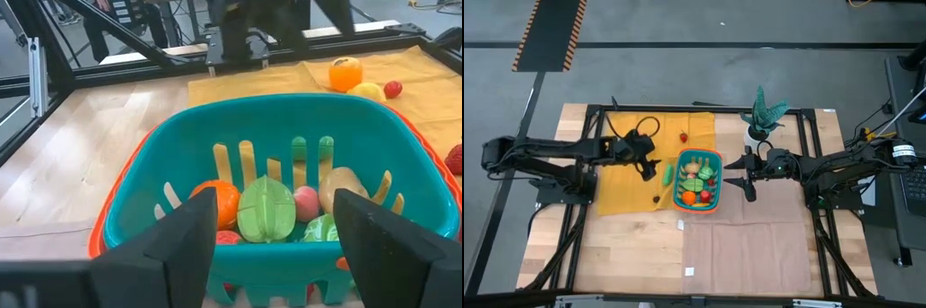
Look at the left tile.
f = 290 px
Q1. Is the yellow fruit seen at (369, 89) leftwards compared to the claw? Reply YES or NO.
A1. NO.

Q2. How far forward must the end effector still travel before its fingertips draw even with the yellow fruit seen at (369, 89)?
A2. 315 millimeters.

